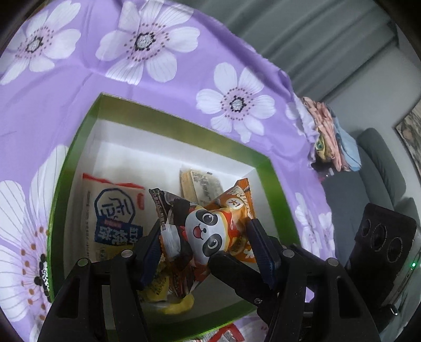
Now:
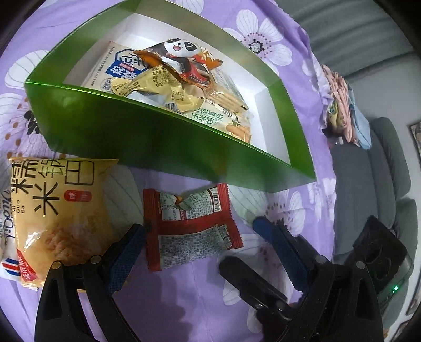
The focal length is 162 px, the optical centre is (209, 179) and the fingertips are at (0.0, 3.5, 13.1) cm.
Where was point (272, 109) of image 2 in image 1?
[261, 189]
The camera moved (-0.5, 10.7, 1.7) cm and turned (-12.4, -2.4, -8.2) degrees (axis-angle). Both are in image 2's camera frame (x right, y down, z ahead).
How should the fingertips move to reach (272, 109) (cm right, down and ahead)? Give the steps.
Match in image 1: (261, 189)
Lens distortion: too large to triangulate
Depth ≈ 24.5 cm
Right of the camera ≈ 11.0 cm
Down from the camera ≈ -12.0 cm
From the fingertips = (right, down, depth) - fingertips = (11.0, -12.0, 24.5) - (0.0, 3.5, 13.1) = (11.0, -15.5, 11.4) cm
Between the fingers? no
